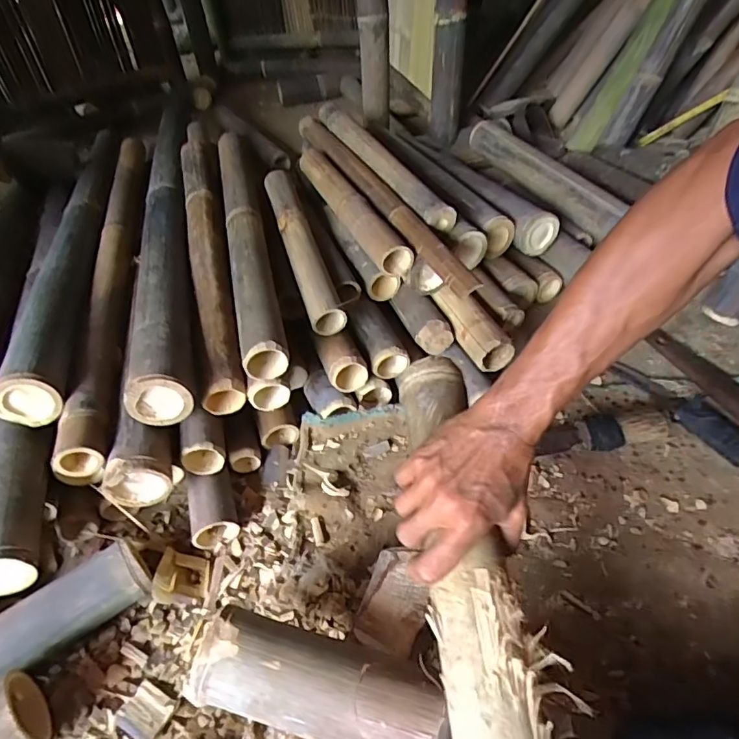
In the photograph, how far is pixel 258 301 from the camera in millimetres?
646

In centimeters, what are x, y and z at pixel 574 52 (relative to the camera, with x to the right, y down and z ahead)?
(62.4, -96.6, 157.3)

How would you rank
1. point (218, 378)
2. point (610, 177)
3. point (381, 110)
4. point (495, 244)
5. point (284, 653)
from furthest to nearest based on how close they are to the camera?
1. point (381, 110)
2. point (610, 177)
3. point (495, 244)
4. point (218, 378)
5. point (284, 653)

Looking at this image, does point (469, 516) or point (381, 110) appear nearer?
point (469, 516)

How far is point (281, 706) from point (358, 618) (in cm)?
12.5

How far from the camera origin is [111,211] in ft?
3.114

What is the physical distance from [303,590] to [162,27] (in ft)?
5.607

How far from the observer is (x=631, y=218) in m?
0.367

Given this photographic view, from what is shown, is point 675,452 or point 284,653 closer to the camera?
point 284,653

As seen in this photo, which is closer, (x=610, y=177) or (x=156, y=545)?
(x=156, y=545)

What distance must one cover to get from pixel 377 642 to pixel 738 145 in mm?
500

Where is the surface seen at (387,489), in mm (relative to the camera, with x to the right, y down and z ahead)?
(23, 158, 678)

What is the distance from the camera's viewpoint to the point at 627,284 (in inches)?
14.40

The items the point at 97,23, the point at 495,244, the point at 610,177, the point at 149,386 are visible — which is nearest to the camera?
the point at 149,386

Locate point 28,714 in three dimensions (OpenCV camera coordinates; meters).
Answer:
(-0.336, 0.339, 0.507)

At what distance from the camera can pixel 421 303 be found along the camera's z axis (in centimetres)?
78.0

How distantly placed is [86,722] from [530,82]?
1819 mm

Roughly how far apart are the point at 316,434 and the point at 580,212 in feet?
2.111

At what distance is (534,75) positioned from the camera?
1.589m

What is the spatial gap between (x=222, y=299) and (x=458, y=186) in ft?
1.640

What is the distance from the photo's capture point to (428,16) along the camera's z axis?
4.007 ft

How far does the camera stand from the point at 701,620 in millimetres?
550

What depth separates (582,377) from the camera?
39.1 cm
